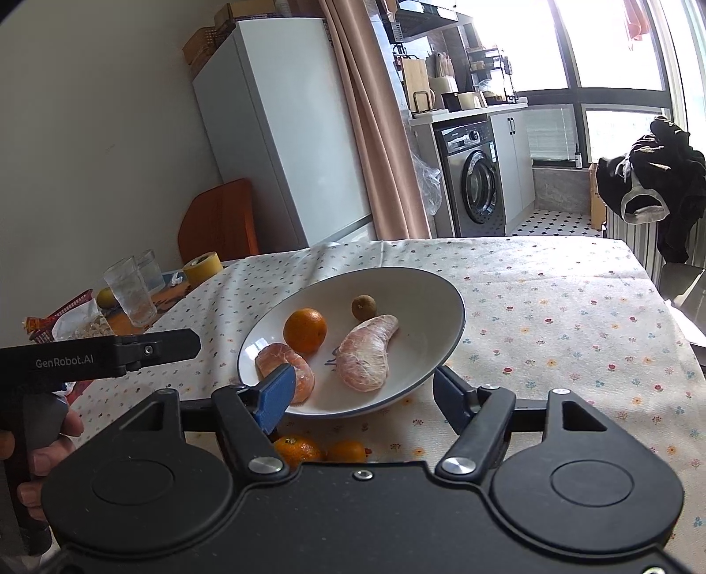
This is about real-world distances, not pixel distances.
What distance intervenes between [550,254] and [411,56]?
1.56 m

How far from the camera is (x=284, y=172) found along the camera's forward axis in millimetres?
1015

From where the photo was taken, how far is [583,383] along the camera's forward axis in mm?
198

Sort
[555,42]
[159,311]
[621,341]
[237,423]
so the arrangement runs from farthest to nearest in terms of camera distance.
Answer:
[555,42]
[159,311]
[621,341]
[237,423]

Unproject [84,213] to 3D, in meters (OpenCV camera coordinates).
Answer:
(-1.135, -0.318, 0.958)

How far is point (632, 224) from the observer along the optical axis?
2.567ft

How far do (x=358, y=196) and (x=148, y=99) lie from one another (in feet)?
3.49

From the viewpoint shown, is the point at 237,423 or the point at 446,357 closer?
the point at 237,423

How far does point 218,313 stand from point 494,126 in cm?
206.4

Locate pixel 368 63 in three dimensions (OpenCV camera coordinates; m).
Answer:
(0.022, -0.891, 1.065)

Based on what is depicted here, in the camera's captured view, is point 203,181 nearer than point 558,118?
Yes

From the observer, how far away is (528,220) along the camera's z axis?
2.27 metres

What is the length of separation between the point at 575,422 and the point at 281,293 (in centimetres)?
43.4

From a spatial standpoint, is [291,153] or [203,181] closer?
[291,153]

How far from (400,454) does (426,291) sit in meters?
0.17

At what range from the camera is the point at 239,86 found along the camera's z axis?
92.7 cm

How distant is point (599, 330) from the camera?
0.765ft

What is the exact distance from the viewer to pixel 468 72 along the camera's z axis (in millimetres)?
2212

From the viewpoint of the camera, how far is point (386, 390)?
0.814 feet

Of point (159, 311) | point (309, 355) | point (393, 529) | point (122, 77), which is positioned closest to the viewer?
point (393, 529)

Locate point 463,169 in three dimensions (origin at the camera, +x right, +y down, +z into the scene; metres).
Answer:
(0.552, -0.666, 1.647)

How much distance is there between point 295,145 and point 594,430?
1.13 m

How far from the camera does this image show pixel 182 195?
126.2 centimetres
